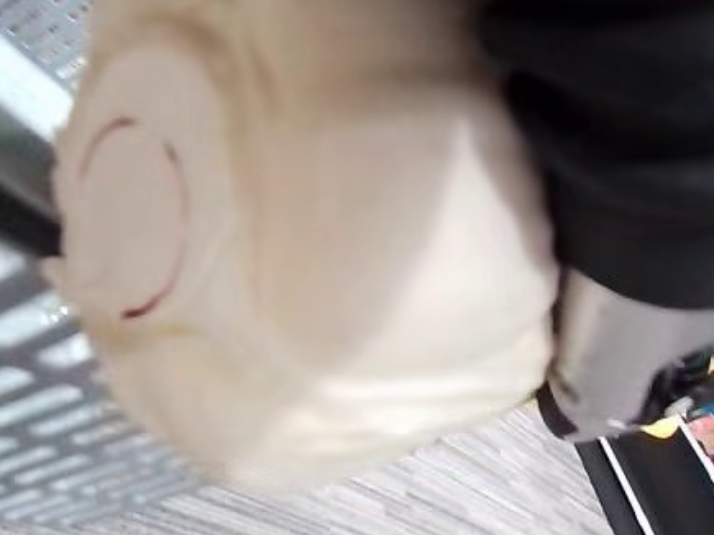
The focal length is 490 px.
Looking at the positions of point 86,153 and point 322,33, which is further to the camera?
point 86,153

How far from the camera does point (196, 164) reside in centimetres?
7.1

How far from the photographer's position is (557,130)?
0.198 ft

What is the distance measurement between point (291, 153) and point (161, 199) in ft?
0.078

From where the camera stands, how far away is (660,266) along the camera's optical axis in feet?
0.216

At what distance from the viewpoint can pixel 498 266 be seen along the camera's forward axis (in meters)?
0.072

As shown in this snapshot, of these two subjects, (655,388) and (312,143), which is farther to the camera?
(655,388)

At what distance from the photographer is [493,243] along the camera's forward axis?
0.070 m

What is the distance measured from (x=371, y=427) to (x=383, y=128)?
0.047 m

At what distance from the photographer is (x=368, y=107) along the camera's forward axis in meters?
0.062

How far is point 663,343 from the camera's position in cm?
7.8

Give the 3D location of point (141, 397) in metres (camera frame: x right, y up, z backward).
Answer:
(-0.036, -0.022, -0.087)

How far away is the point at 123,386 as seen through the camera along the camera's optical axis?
0.294 ft

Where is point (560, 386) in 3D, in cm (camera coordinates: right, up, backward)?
(3.9, -2.3, -9.4)

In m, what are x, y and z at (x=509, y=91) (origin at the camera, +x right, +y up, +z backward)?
(0.020, 0.024, -0.064)

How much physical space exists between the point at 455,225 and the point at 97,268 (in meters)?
0.060

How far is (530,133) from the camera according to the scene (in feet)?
0.212

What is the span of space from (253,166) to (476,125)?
1.19 inches
